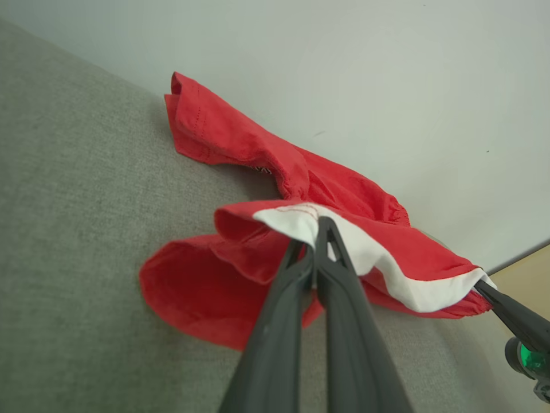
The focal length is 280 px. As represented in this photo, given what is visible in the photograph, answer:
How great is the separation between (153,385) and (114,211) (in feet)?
0.25

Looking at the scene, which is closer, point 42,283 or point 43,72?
point 42,283

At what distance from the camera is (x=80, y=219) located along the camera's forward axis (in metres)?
0.12

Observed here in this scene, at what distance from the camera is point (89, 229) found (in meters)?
0.12

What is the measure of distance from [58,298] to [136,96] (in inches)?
6.26

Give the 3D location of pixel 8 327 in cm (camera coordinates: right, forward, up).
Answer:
(-8.0, 8.9, -3.6)

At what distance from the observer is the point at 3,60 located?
0.490 ft

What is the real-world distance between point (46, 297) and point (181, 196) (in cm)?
8.3

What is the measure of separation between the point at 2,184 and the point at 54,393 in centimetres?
7.7

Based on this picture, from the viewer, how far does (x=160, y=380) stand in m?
0.11

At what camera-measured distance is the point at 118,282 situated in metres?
0.12

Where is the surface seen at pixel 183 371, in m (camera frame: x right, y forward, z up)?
(-0.036, 0.114, -0.064)

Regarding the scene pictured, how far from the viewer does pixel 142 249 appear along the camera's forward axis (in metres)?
0.13

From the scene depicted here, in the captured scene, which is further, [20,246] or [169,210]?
[169,210]

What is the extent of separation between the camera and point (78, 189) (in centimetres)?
13.1

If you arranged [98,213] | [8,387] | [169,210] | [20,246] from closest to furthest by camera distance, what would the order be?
[8,387]
[20,246]
[98,213]
[169,210]

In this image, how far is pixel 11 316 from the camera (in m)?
0.09

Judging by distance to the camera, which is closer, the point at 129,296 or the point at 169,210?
the point at 129,296

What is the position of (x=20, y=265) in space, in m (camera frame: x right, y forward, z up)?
(-0.085, 0.100, -0.020)

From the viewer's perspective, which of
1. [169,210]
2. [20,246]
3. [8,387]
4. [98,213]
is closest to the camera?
[8,387]

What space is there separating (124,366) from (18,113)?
0.12m

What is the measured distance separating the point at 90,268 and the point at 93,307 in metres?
0.01

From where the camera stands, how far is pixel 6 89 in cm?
13.9
